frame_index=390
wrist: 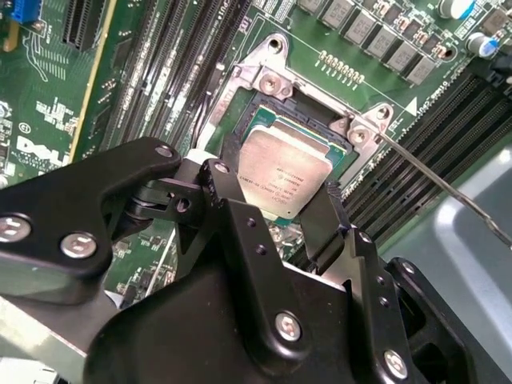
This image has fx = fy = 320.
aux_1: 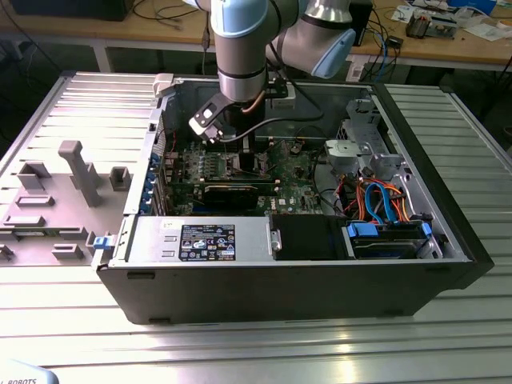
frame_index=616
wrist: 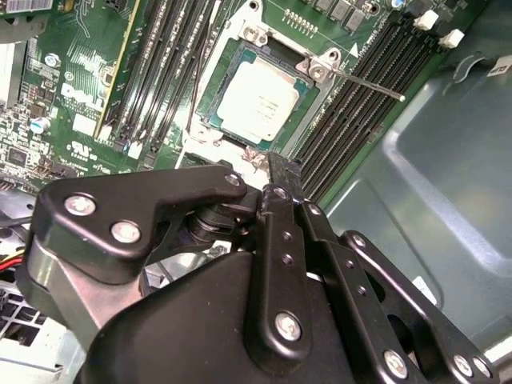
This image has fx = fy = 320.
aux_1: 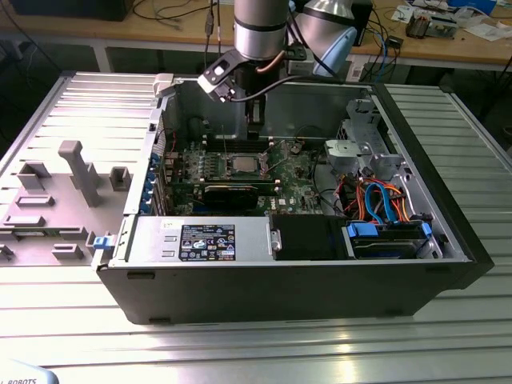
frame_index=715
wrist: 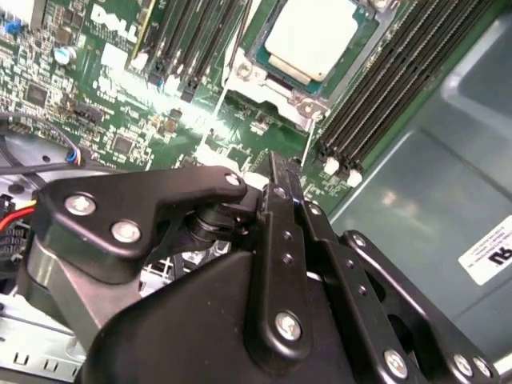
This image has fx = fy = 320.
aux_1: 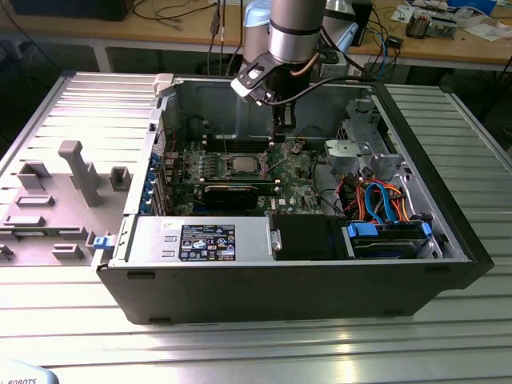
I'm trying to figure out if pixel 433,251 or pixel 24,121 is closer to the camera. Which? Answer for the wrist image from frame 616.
Pixel 433,251.
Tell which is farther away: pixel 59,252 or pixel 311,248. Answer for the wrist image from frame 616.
Pixel 311,248.
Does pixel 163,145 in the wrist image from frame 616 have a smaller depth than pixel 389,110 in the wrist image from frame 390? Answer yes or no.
No.
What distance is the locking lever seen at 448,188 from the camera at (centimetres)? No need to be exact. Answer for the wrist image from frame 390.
11 cm.
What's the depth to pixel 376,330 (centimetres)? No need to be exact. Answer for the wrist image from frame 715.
7 cm.
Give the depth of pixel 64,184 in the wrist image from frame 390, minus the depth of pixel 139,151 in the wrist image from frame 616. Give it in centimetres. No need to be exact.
-13 cm.
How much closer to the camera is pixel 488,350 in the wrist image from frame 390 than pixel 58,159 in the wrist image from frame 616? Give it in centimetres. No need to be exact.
10 cm.
